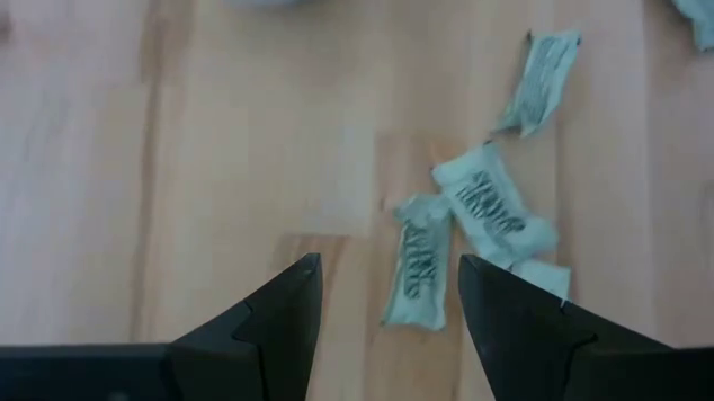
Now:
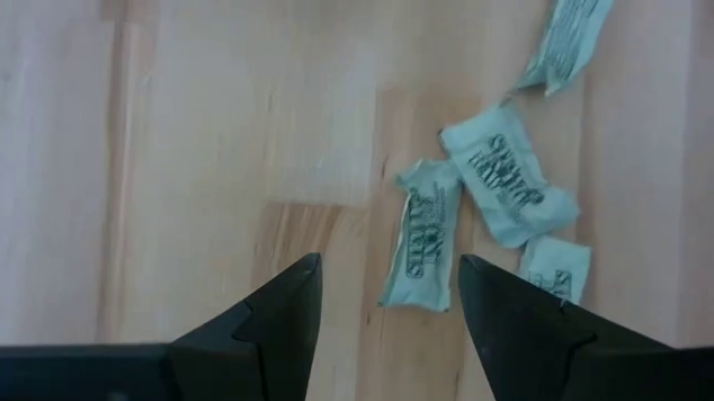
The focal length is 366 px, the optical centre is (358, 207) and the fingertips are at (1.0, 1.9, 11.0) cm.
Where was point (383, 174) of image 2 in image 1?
[382, 208]
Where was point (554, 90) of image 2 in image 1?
[528, 133]
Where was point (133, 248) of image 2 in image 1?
[162, 273]
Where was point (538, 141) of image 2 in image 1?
[518, 176]
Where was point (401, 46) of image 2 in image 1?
[394, 97]
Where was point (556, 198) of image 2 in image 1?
[537, 226]
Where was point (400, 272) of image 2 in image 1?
[399, 294]
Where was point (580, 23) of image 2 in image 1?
[547, 75]
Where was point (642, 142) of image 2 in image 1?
[611, 176]
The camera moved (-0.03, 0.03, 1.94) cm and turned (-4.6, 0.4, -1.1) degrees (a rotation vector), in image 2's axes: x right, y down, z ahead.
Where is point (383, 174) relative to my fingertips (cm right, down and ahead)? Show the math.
Match in image 1: (382, 208)
Lens distortion: small
Corrected for the turn = (382, 208) rotated by (4.6, -0.4, 1.1) degrees = (380, 179)
Disparity in y = 179 - 174 = 5 px, too small to triangulate
Estimated depth ≈ 14.5 cm
Right of the camera = (x - centre x) × depth / focal length = (383 - 358) × 14.5 / 366 = 1.0 cm
Down from the camera = (y - centre y) × depth / focal length = (174 - 207) × 14.5 / 366 = -1.3 cm
Offset = (right, down, depth) - fingertips = (1.0, -1.3, 14.5) - (1.0, 1.9, 11.0) = (0.0, -3.2, 3.5) cm
Would the fingertips close on that exact spot? no
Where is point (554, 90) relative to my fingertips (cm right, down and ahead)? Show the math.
Match in image 1: (528, 133)
Lens distortion: small
Corrected for the turn = (528, 133) rotated by (4.6, -0.4, 1.1) degrees = (530, 105)
Disparity in x = 530 - 554 = -24 px
Pixels from centre = 530 - 358 = 172 px
Depth = (focal length × move right - pixels from centre × move ahead) / disparity = (366 × (-0.03) - 172 × 1.94) / (-24) = (-10.98 - 333.68) / (-24) = -344.66 / (-24) = 14.4 cm
Right of the camera = (x - centre x) × depth / focal length = (554 - 358) × 14.4 / 366 = 7.7 cm
Down from the camera = (y - centre y) × depth / focal length = (90 - 207) × 14.4 / 366 = -4.6 cm
Offset = (right, down, depth) - fingertips = (7.7, -4.6, 14.4) - (1.0, 1.9, 11.0) = (6.7, -6.5, 3.4) cm
Would the fingertips close on that exact spot? no
